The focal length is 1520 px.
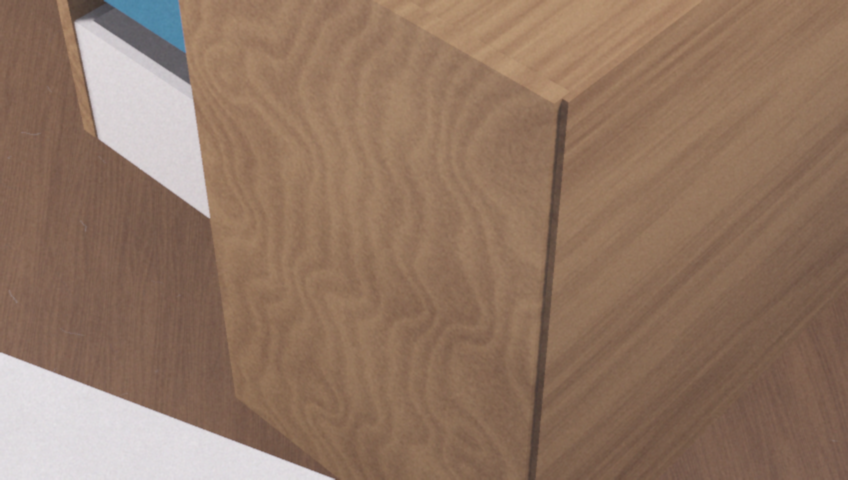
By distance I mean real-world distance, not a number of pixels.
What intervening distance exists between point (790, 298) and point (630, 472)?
174 millimetres

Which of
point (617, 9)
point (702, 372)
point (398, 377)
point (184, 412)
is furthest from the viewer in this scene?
point (184, 412)

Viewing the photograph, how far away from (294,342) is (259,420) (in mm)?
119

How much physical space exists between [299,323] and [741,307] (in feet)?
0.902

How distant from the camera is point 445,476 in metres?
0.883

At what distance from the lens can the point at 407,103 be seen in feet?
2.307

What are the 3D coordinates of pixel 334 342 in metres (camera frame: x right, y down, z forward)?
(-0.053, 0.060, 0.889)

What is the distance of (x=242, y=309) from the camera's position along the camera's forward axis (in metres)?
0.954

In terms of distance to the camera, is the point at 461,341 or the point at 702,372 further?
the point at 702,372

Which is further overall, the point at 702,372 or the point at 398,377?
the point at 702,372

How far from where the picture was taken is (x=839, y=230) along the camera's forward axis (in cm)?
102.2

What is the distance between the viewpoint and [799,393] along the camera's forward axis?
1041 mm

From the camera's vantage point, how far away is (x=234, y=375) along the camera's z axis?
40.19 inches

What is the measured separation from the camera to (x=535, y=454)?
31.77 inches

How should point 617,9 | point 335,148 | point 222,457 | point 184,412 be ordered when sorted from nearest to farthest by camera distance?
point 617,9 < point 222,457 < point 335,148 < point 184,412

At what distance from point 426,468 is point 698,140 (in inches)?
10.53

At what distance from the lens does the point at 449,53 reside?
0.660m

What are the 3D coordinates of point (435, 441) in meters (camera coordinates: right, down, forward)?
(0.007, 0.115, 0.868)

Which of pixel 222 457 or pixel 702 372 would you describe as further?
pixel 702 372

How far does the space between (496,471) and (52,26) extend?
0.689 metres

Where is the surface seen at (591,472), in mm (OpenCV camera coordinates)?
(98, 136, 885)

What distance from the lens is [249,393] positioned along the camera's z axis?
102.0cm

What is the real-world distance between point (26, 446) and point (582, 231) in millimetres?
283
